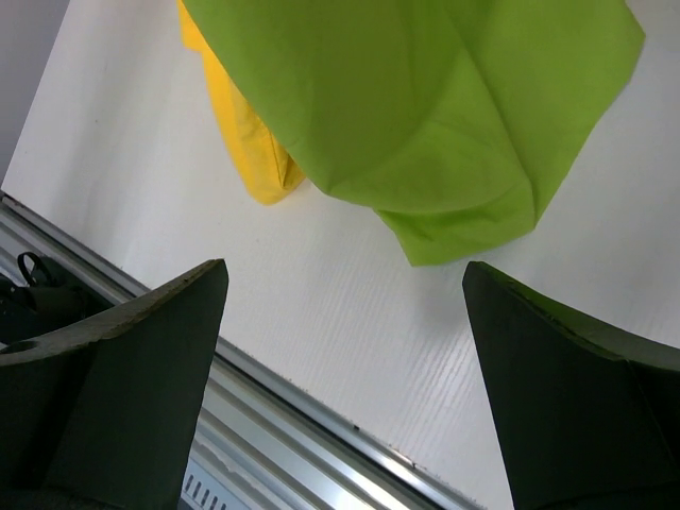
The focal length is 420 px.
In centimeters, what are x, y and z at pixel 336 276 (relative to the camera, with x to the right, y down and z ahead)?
(-0.7, 2.7, 36.7)

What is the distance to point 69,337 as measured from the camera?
0.253ft

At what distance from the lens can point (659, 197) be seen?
275 mm

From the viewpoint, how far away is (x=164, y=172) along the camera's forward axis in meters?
0.473

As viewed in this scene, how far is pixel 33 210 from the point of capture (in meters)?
0.572

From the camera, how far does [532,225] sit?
0.953ft

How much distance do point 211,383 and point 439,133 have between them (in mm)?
318

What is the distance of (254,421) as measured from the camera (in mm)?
378

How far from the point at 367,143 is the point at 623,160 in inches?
7.79

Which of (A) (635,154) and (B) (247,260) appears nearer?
(A) (635,154)

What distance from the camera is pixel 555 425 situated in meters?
0.089

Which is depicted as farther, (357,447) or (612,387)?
(357,447)

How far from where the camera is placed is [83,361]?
0.069m

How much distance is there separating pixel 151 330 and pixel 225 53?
0.100 meters

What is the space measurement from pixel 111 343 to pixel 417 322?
279 millimetres

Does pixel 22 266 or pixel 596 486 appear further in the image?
pixel 22 266

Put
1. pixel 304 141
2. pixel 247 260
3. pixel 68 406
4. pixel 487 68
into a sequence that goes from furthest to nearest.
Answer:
pixel 247 260
pixel 487 68
pixel 304 141
pixel 68 406

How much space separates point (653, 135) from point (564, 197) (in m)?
0.071

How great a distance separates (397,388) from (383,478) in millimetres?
74

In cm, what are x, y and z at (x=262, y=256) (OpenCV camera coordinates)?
(-8.0, 1.0, 40.2)

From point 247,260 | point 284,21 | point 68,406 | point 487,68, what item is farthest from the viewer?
point 247,260

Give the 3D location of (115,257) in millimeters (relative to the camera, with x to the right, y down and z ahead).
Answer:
(-277, 14, 490)

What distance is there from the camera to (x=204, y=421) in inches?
15.73
